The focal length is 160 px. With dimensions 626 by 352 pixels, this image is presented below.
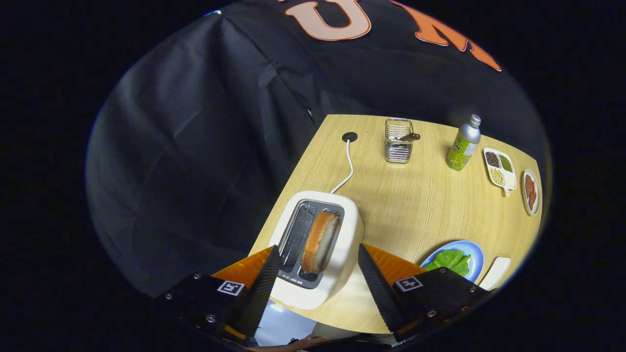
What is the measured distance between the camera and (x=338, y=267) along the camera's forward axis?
18.6 centimetres

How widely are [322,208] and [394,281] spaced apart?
0.184 meters

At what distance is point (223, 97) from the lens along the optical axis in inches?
20.65

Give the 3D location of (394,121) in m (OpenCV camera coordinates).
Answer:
(0.221, -0.199, 0.394)

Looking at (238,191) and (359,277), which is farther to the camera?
(238,191)

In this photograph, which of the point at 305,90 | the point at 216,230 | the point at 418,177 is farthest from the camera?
the point at 305,90

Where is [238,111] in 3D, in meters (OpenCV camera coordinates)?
(-0.369, -0.380, 0.621)

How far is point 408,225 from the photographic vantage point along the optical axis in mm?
318

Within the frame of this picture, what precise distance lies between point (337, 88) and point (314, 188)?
0.585 meters

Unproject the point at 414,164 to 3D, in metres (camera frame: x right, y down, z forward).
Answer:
(0.277, -0.058, 0.394)

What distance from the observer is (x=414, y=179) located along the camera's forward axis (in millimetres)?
372

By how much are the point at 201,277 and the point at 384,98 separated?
780 mm

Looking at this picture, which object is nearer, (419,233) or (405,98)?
(419,233)

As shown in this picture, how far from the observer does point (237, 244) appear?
2.408 ft

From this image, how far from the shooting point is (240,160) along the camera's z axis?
0.701m

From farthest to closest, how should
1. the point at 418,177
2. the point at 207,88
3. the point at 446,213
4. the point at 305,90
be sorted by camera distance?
the point at 305,90
the point at 207,88
the point at 418,177
the point at 446,213

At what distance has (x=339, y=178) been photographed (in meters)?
0.461

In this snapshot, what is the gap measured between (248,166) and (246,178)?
0.223 feet

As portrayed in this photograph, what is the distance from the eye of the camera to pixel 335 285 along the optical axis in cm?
17.5

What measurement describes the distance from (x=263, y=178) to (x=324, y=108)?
0.564 metres

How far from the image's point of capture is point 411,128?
35.4cm

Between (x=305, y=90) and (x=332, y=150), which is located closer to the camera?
(x=332, y=150)

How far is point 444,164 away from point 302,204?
416 millimetres
